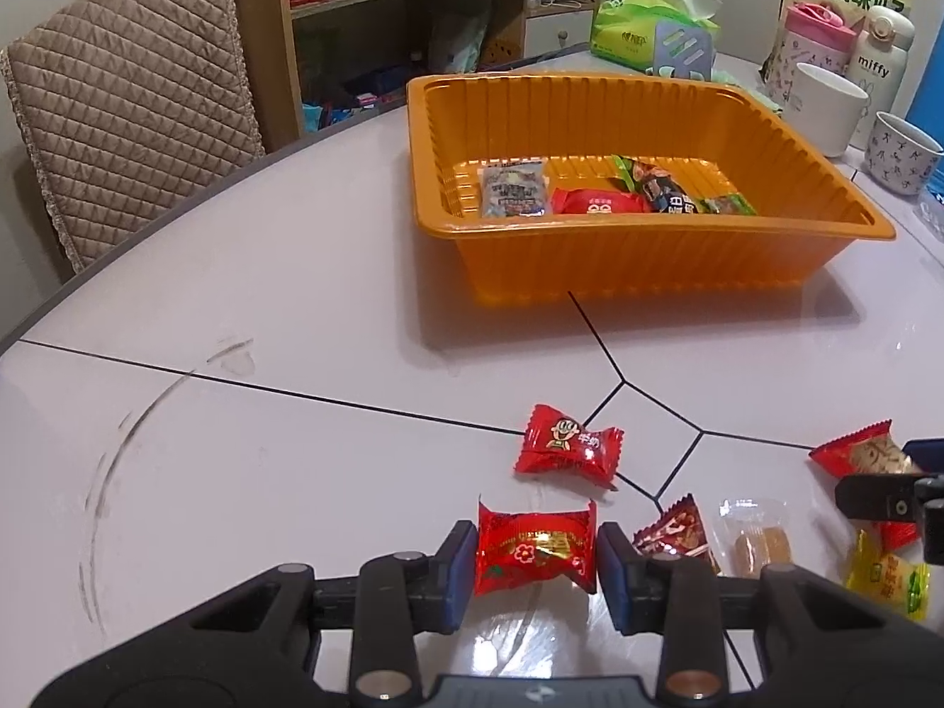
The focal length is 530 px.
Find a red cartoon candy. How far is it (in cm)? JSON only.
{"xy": [568, 446], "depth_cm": 21.0}
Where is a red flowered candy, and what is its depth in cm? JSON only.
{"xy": [536, 550], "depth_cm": 14.9}
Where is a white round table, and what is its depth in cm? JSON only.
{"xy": [270, 354], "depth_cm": 24.9}
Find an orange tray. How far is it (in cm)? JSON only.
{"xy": [801, 261], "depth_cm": 28.6}
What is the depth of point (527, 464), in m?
0.216
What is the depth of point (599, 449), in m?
0.209
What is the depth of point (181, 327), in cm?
25.6
